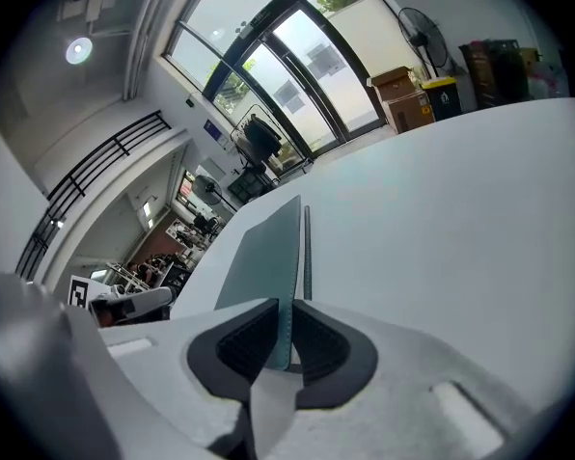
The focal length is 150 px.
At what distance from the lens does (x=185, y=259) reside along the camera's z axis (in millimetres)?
4957

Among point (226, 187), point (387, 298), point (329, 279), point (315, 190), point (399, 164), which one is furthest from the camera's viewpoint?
point (226, 187)

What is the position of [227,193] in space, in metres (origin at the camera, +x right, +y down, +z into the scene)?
(-1.492, -0.905, 3.401)

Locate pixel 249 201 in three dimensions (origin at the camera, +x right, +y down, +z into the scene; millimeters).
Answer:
(-939, -713, 3492)

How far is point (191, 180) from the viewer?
4519 millimetres

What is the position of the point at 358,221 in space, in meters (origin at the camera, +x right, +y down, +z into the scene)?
(0.079, -0.010, 0.153)

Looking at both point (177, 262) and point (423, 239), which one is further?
point (177, 262)

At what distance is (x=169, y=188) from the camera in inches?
179.82

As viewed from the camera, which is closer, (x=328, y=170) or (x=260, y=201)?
(x=328, y=170)

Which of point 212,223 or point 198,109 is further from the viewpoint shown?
point 212,223

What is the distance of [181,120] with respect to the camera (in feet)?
8.110

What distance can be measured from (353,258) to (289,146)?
313.0 centimetres

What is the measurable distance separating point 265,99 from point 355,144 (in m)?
1.757

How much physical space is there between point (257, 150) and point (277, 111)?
84.1 centimetres

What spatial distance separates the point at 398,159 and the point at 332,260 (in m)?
0.174

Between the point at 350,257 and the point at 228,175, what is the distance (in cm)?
398.4

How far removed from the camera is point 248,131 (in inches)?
86.90

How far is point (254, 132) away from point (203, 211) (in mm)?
4256

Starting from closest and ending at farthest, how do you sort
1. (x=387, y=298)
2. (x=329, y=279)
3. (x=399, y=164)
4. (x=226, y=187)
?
(x=387, y=298), (x=329, y=279), (x=399, y=164), (x=226, y=187)

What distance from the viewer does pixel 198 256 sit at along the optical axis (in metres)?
4.841

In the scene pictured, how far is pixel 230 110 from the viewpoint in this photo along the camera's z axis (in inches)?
94.51

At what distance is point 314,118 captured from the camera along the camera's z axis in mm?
2141

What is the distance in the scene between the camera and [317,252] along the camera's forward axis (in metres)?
0.163
